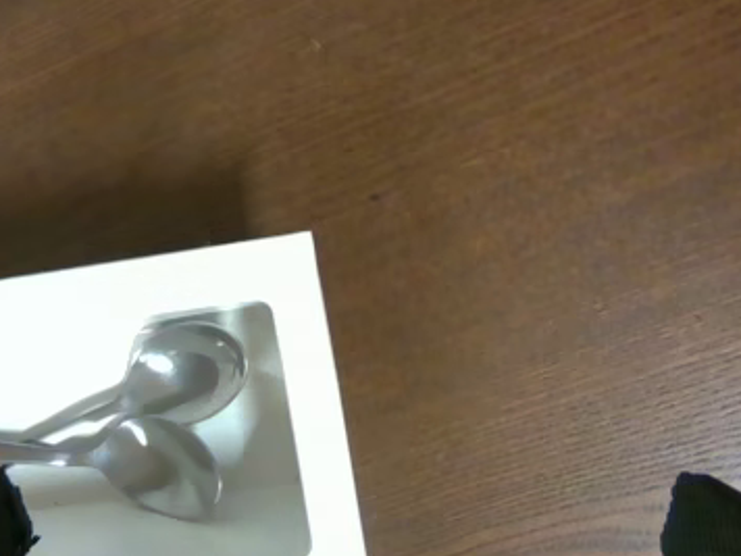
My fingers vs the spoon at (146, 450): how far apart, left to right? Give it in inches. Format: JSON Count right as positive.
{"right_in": -3.1}
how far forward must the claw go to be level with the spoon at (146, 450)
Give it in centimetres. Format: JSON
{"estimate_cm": 14.7}
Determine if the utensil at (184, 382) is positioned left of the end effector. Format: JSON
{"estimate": true}
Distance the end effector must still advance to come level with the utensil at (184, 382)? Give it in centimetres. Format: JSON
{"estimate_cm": 15.5}
